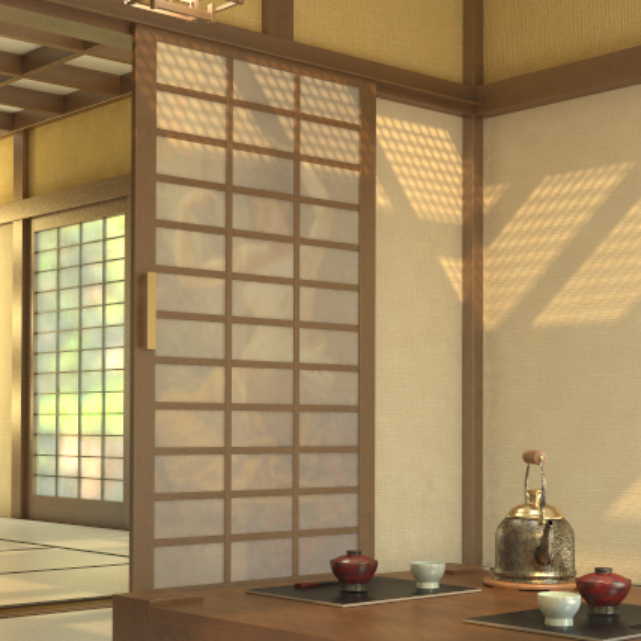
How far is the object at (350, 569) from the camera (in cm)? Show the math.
Edge pixels: (330, 566), (377, 566)
Real size ≈ 9.8 cm
Size in the image = 377 - 330 = 47 px
Focal length ≈ 1330 px
Depth = focal length * real size / size in the image = 1330 * 9.8 / 47 = 277.3 cm
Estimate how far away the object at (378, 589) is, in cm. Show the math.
Edge pixels: (247, 593), (480, 588)
Real size ≈ 48.8 cm
Size in the image = sqrt((480 - 247)^2 + (593 - 588)^2) = 233 px
Depth = focal length * real size / size in the image = 1330 * 48.8 / 233 = 278.6 cm
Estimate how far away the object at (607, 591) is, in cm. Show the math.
Edge pixels: (576, 584), (631, 584)
Real size ≈ 10.2 cm
Size in the image = 631 - 576 = 55 px
Depth = focal length * real size / size in the image = 1330 * 10.2 / 55 = 246.7 cm
